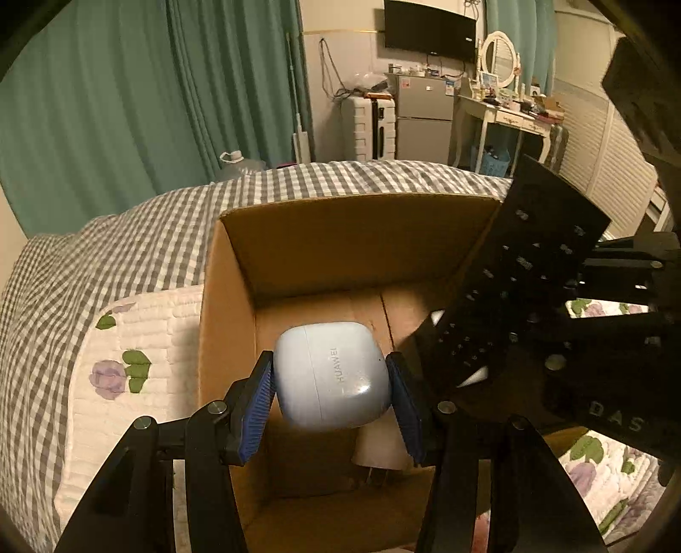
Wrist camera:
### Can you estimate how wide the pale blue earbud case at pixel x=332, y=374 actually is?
5 centimetres

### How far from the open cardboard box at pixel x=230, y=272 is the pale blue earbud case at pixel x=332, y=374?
10 centimetres

